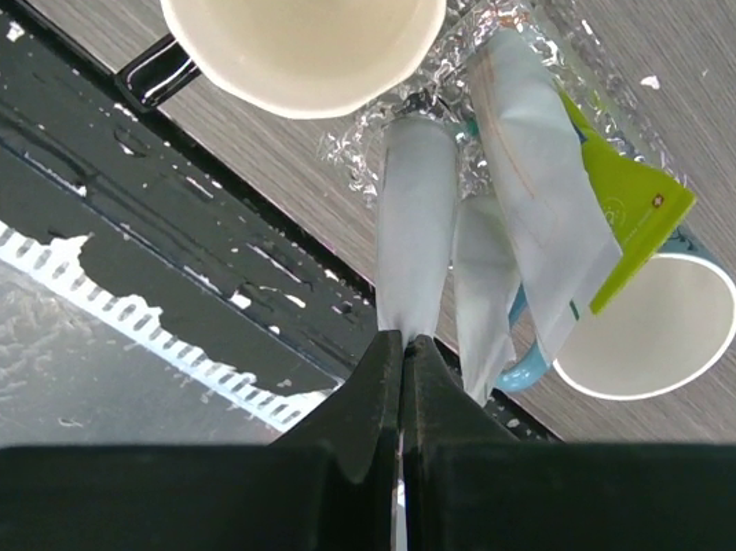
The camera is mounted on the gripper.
depth from camera for the point at (593, 373)
[centimeters] A rough figure will do. Just the number. 27
Would you say the point at (99, 160) is behind the point at (139, 6), depth-wise, from the camera's view? Yes or no? Yes.
Tell me which of the point at (66, 393) and the point at (84, 495) is more distant from the lens. point at (66, 393)
From the camera's point of view, which is nearer: the point at (650, 103) or the point at (442, 3)? point at (442, 3)
